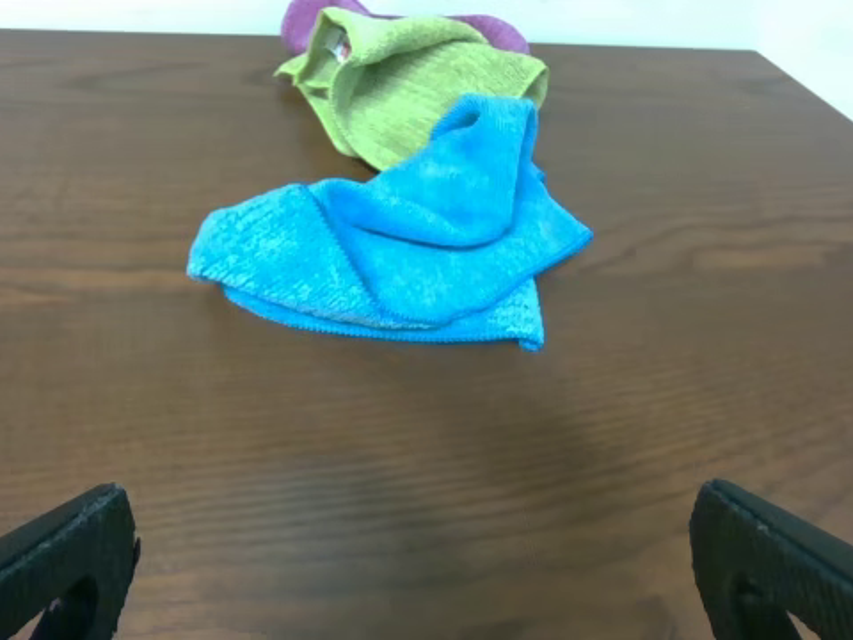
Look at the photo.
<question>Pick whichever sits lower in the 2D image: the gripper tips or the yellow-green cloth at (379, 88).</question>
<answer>the gripper tips</answer>
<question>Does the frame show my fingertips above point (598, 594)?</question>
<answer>yes</answer>
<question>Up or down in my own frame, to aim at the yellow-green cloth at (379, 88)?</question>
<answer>up</answer>
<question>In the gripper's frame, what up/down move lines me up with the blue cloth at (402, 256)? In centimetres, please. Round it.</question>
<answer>down by 3 cm</answer>
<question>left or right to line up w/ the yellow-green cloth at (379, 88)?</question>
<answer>left</answer>
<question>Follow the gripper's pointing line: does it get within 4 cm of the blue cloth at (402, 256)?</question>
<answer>yes</answer>
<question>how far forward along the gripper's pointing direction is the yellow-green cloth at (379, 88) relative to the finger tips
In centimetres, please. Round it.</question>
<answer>35 cm</answer>
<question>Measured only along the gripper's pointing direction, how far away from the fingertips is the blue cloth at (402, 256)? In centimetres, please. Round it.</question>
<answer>22 cm</answer>
